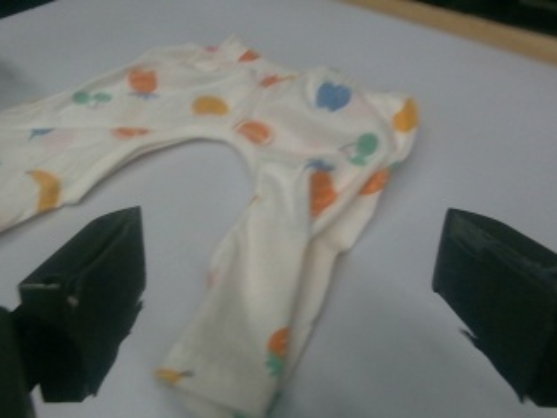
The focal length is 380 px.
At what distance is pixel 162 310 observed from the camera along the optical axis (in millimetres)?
194

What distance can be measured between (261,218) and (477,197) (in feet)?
0.451

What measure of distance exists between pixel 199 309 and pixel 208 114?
0.550 ft

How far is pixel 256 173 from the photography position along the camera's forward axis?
246 mm

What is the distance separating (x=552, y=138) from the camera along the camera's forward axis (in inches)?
11.09

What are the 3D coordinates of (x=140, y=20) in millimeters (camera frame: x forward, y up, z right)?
(433, 223, -163)

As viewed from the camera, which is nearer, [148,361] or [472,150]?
[148,361]

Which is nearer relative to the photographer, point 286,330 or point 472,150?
point 286,330

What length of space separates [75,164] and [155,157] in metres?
0.056

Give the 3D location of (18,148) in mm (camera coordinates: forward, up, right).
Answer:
(278, 47, -202)

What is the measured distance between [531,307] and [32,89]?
0.408 meters

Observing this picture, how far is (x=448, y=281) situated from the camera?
91 mm

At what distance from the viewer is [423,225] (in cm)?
23.1

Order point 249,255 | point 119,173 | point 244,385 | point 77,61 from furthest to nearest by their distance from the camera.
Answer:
point 77,61, point 119,173, point 249,255, point 244,385

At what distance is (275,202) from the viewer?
8.90 inches

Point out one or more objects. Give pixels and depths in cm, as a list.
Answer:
- trousers (267, 288): 19.7 cm

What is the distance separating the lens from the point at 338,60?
35.9 centimetres

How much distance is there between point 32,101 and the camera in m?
0.323
